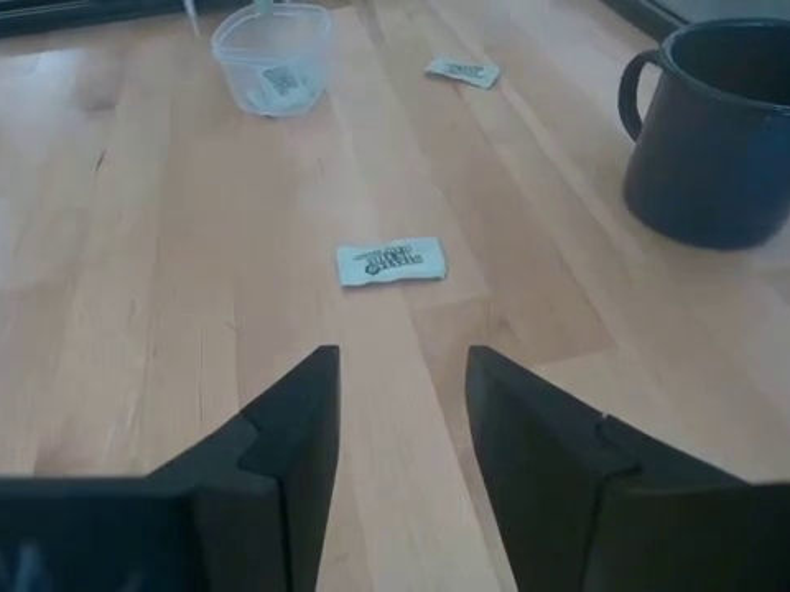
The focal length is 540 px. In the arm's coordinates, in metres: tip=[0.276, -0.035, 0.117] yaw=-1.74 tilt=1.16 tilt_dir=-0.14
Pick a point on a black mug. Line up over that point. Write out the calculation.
Black mug: at (734, 132)
Where the gripper would land: (405, 590)
Gap right in the picture ≈ 0.170 m
Gap up in the picture ≈ 0.169 m
Picture right, in the arm's axes = (cos(yaw), sin(yaw)) = (cos(-1.74), sin(-1.74)) = (-0.168, -0.986)
Picture up, in the arm's axes = (-sin(yaw), cos(yaw)) = (0.986, -0.168)
Move = gap right × picture right + gap up × picture up = 0.170 × (-0.168, -0.986) + 0.169 × (0.986, -0.168) = (0.138, -0.196) m
New position = tip + move = (0.276, -0.035) + (0.138, -0.196) = (0.414, -0.231) m
Distance to move = √(0.138² + (-0.196)²) = 0.240 m
Already lined up (within 0.02 m)? 0.240 ≥ 0.02, so no
